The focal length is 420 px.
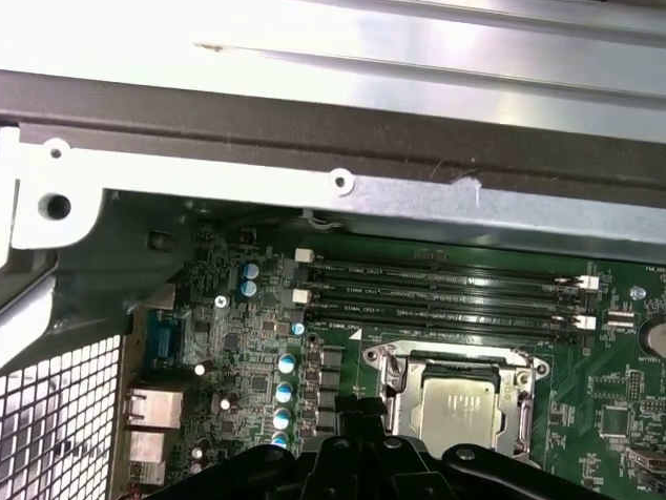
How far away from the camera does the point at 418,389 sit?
0.705 ft

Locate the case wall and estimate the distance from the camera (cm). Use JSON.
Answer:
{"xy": [312, 136], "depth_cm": 7.3}

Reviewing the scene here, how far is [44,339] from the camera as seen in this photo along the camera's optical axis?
12.4 cm

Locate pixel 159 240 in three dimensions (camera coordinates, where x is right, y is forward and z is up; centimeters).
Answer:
(-5.7, 13.6, 0.3)

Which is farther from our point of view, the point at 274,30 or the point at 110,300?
the point at 274,30

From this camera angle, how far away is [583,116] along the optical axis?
0.846 ft

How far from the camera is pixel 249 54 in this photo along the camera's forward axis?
0.820 ft

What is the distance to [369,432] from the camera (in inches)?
4.75

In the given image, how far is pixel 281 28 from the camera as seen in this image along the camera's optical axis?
249mm

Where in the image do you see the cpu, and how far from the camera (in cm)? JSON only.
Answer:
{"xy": [458, 411], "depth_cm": 21.4}

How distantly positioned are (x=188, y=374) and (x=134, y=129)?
0.166 metres

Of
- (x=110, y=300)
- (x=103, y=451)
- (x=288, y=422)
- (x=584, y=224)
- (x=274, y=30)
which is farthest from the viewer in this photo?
(x=274, y=30)

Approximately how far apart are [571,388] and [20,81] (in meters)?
0.264

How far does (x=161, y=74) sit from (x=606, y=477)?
342mm

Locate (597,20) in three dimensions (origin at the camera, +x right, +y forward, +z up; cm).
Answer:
(16.4, 25.7, 14.2)

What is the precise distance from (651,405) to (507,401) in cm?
8.7

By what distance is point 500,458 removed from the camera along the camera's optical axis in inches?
4.01

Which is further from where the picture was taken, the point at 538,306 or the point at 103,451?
the point at 538,306

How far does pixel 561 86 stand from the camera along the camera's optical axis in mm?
257
